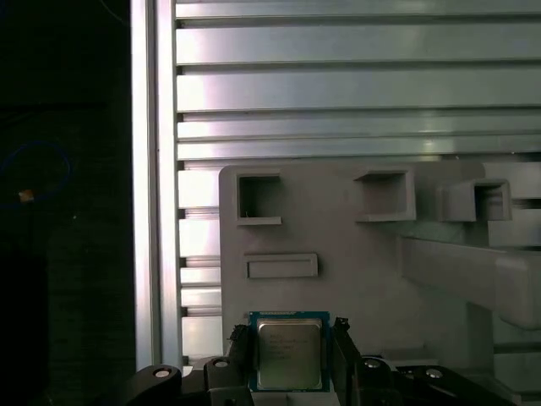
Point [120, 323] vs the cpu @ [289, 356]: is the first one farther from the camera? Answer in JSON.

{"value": true}

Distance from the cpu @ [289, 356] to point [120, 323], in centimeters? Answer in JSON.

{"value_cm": 114.0}

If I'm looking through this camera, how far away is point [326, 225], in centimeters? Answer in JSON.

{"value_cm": 26.9}

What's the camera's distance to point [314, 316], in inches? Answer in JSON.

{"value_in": 6.1}

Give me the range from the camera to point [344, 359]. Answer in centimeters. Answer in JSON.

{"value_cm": 12.2}

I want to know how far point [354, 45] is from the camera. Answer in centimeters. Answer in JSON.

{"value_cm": 28.1}

